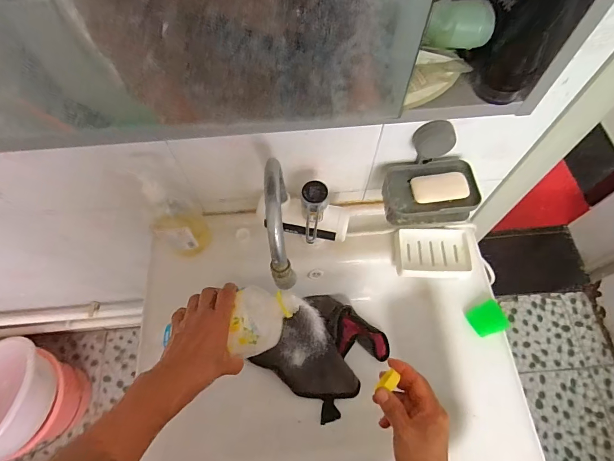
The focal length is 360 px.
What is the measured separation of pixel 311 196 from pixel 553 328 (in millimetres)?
1343

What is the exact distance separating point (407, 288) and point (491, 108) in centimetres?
41.7

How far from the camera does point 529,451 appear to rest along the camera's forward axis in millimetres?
521

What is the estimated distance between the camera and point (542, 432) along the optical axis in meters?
1.26

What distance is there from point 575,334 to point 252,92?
162.3cm

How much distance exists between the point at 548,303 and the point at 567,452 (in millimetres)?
511

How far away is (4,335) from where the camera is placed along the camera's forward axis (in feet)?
3.77

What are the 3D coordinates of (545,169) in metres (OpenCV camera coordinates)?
(0.419, -0.106, 0.633)

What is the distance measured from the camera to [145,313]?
614 mm

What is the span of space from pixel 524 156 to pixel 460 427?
0.45 meters

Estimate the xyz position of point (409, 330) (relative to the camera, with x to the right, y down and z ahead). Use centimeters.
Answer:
(19.0, 18.4, 66.6)

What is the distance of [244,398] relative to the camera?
0.63 m

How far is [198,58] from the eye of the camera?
0.787 feet

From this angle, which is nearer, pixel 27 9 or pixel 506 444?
pixel 506 444

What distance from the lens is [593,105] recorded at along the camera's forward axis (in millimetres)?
497

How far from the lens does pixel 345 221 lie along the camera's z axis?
581 mm

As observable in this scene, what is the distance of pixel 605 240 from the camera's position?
1416 mm

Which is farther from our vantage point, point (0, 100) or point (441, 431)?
point (0, 100)

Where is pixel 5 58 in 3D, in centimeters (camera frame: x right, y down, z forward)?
(-108.2, -61.7, 129.5)

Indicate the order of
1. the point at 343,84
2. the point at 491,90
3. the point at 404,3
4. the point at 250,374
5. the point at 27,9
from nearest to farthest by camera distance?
the point at 404,3 → the point at 343,84 → the point at 491,90 → the point at 250,374 → the point at 27,9

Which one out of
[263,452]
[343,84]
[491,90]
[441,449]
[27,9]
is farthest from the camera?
[27,9]

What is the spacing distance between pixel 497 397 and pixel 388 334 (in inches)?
8.13

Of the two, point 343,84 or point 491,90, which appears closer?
point 343,84
